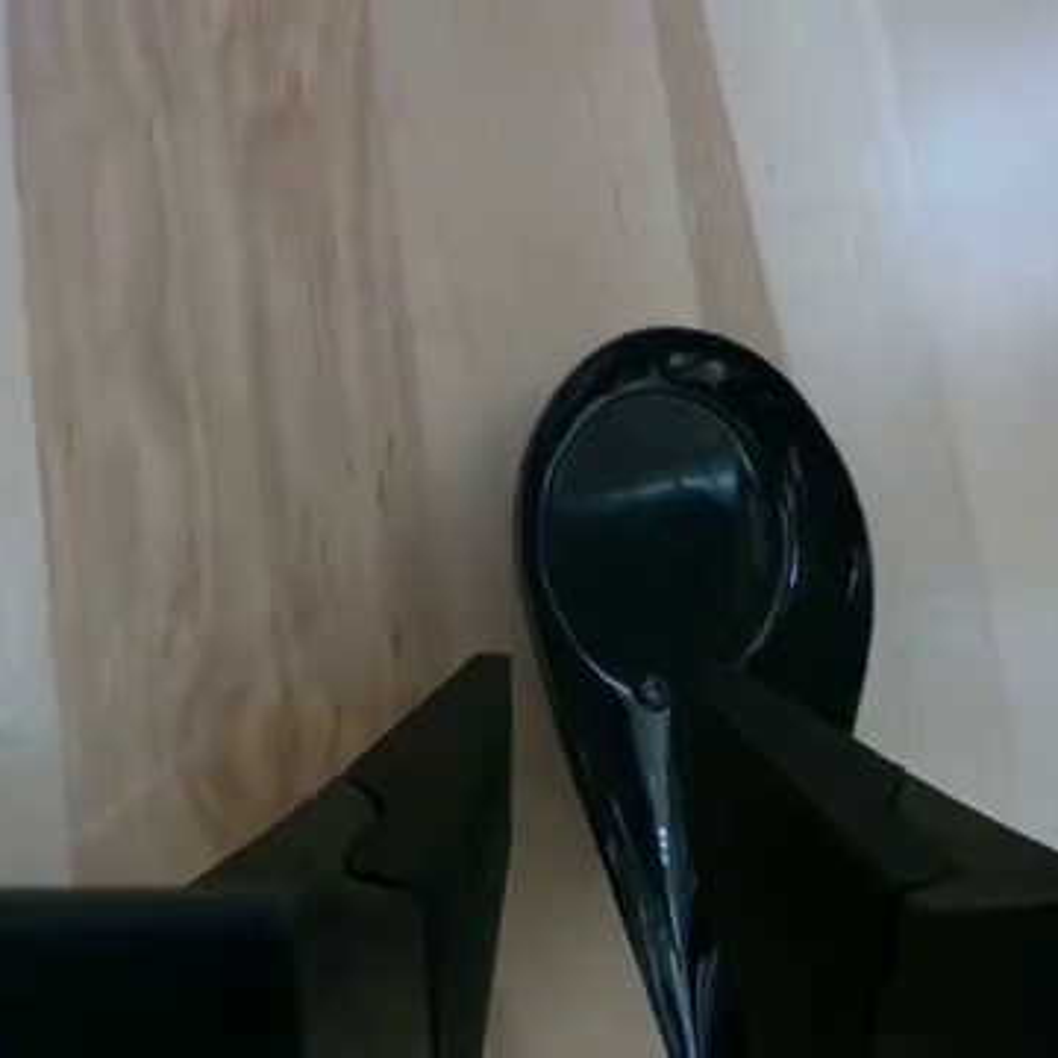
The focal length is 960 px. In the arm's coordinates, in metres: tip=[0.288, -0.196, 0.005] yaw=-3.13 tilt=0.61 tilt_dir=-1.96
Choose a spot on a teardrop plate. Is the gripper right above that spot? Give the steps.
Teardrop plate: at (680, 574)
Where the gripper would land: (582, 706)
Gap right in the image ≈ 0.013 m
Gap up in the image ≈ 0.017 m
Image right, in the arm's axes = (cos(yaw), sin(yaw)) = (cos(-3.13), sin(-3.13)) = (-1.000, -0.012)
Image up, in the arm's axes = (-sin(yaw), cos(yaw)) = (0.012, -1.000)
Move = gap right · image right + gap up · image up = 0.013 · (-1.000, -0.012) + 0.017 · (0.012, -1.000) = (-0.013, -0.017) m
Goal = tip + move = (0.288, -0.196) + (-0.013, -0.017) = (0.275, -0.213) m
Distance to move = √((-0.013)² + (-0.017)²) = 0.021 m
Lined up (within 0.02 m)? 0.021 ≥ 0.02, so no
